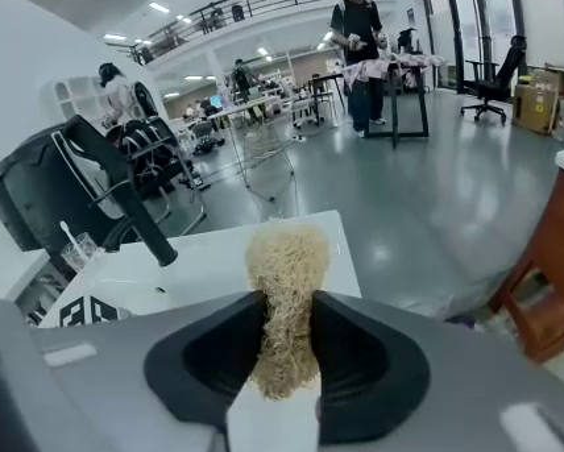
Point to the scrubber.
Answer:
(285, 261)

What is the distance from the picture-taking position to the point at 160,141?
108.2 centimetres

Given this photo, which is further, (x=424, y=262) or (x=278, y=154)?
(x=278, y=154)

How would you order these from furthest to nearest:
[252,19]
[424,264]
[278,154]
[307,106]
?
1. [252,19]
2. [307,106]
3. [278,154]
4. [424,264]

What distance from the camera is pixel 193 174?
1465 mm

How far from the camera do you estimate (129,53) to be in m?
4.191

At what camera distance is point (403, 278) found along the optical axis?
2.458 ft

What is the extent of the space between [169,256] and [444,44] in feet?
19.595

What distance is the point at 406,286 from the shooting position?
2.372ft

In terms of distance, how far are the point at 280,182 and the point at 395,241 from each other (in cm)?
106.5

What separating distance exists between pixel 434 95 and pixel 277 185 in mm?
4442

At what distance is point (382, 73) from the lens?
107.4 centimetres

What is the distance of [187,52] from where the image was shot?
13.611 ft

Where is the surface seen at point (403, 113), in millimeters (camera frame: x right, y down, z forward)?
(1818, -1609, 2364)

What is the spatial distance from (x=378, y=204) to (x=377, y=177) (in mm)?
335

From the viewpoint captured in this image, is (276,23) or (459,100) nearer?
(459,100)

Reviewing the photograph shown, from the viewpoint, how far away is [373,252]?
890 mm

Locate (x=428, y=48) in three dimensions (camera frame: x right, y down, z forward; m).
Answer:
(3.590, -4.163, 2.946)
